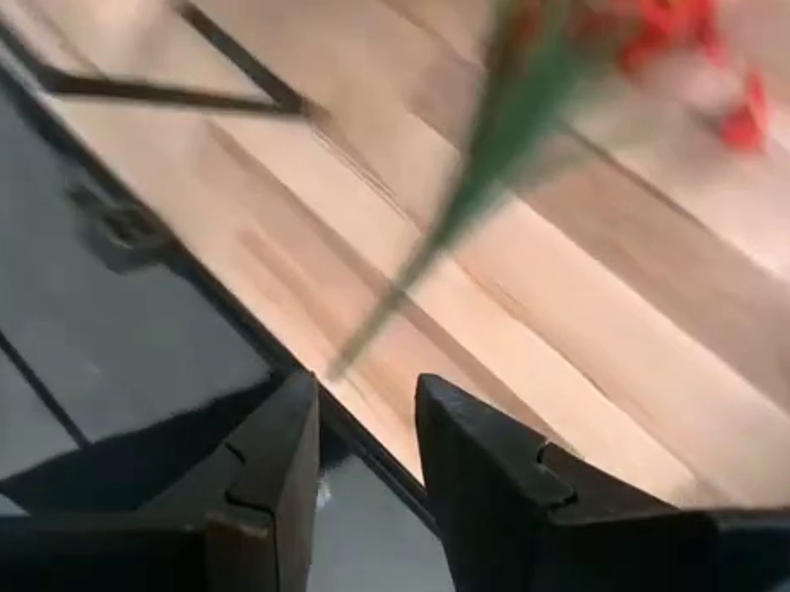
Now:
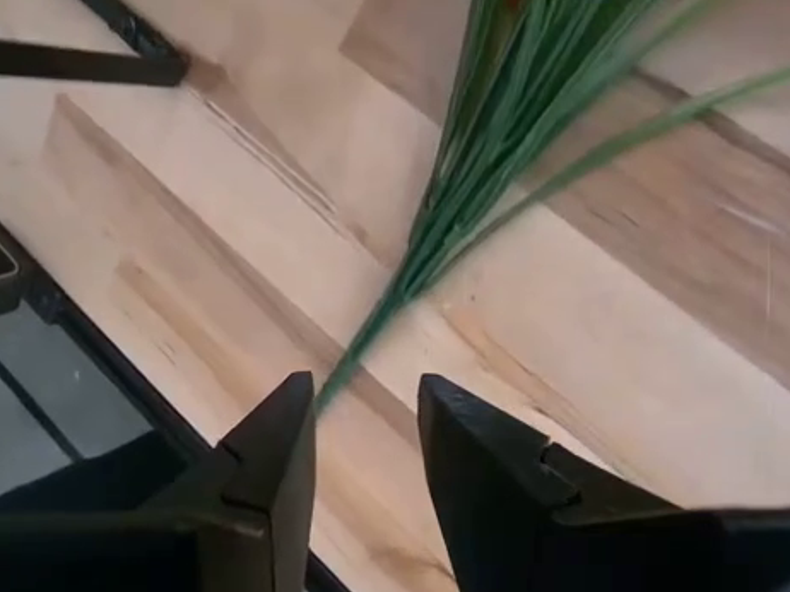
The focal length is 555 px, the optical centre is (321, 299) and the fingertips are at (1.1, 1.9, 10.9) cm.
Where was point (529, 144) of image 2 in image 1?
[511, 165]
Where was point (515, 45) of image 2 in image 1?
[497, 106]
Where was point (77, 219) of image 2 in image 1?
[211, 202]
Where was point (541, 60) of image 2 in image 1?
[516, 119]
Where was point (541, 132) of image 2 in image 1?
[517, 159]
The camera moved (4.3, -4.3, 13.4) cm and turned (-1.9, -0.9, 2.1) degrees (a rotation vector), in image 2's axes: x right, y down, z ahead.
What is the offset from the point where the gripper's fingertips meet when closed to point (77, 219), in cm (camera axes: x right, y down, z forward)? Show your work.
Same point in image 1: (211, 202)
Lens distortion: small
Without the rotation = (211, 202) rotated by (1.9, 0.9, -2.1) degrees = (216, 187)
Parallax in x = 216 - 77 = 139 px
Pixels from centre = 216 - 321 = -105 px
Depth = (focal length × move right - pixels from centre × move ahead) / parallax = (555 × 4.3 - (-105) × 13.4) / 139 = (2386.5 - (-1407)) / 139 = 3793.5 / 139 = 27.3 cm
Right of the camera = (x - centre x) × depth / focal length = (77 - 321) × 27.3 / 555 = -12.0 cm
Down from the camera = (y - centre y) × depth / focal length = (219 - 299) × 27.3 / 555 = -3.9 cm
From the fingertips = (right, down, depth) - fingertips = (-12.0, -3.9, 27.3) - (1.1, 1.9, 10.9) = (-13.1, -5.8, 16.4) cm
If I closed now, would that point be between the fingertips? no
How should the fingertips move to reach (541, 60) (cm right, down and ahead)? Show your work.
Same point in image 1: (516, 119)
Lens distortion: small
Without the rotation = (516, 119) rotated by (1.9, 0.9, -2.1) degrees = (521, 90)
Parallax in y = 90 - 60 = 30 px
Pixels from centre = 90 - 299 = -209 px
Depth = (focal length × move down - pixels from centre × move ahead) / parallax = (555 × (-4.3) - (-209) × 13.4) / 30 = (-2386.5 - (-2800.6)) / 30 = 414.1 / 30 = 13.8 cm
Right of the camera = (x - centre x) × depth / focal length = (541 - 321) × 13.8 / 555 = 5.5 cm
Down from the camera = (y - centre y) × depth / focal length = (60 - 299) × 13.8 / 555 = -5.9 cm
From the fingertips = (right, down, depth) - fingertips = (5.5, -5.9, 13.8) - (1.1, 1.9, 10.9) = (4.4, -7.8, 2.9) cm
If I closed now, would that point be between the fingertips? no
